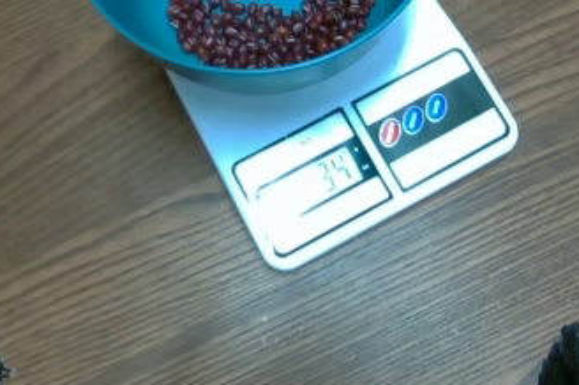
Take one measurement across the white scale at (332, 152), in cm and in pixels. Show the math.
Physical size ≈ 15.1 cm
Opposite edges: (222, 176), (468, 45)
Apparent size = √((468 - 222)² + (176 - 45)²) = 279 px
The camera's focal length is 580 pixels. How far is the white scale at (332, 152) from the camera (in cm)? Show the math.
Distance from the camera = focal length · physical size / apparent size = 580 · 15.1 / 279 = 31.4 cm
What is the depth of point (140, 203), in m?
0.323
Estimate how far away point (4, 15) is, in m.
0.367
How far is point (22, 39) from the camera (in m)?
0.360
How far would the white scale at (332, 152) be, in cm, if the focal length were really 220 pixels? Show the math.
Distance from the camera = focal length · physical size / apparent size = 220 · 15.1 / 279 = 11.9 cm
